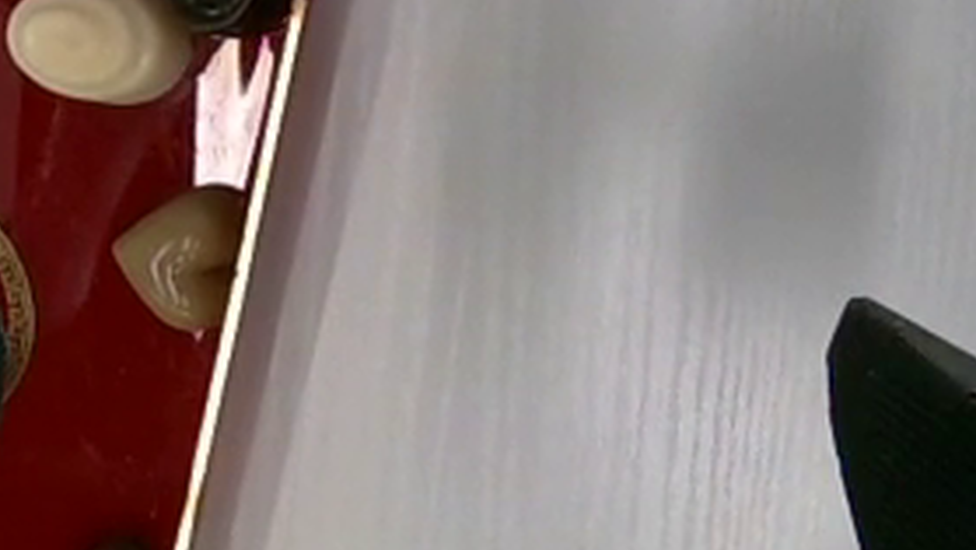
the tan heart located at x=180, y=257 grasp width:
2.4 cm.
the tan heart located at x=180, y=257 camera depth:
27.7 cm.
